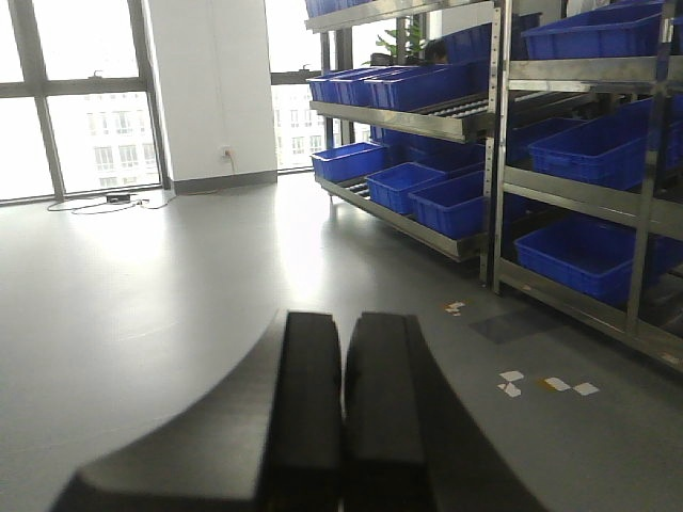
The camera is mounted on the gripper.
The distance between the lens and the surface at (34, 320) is 2205 millimeters.
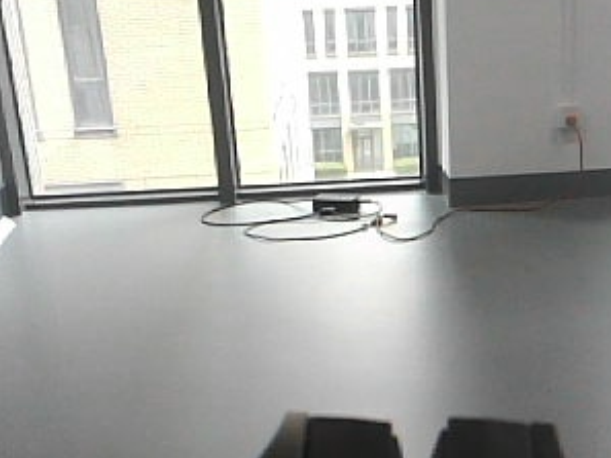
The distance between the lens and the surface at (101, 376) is 2450 millimeters.
